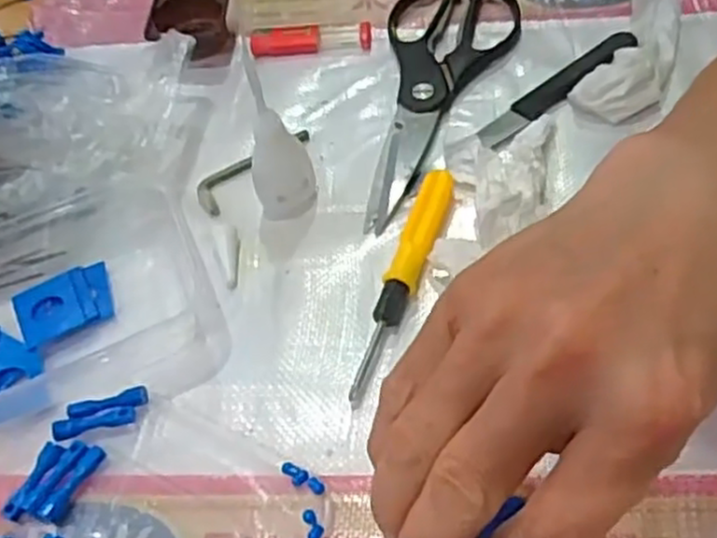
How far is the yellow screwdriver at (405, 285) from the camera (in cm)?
39.1
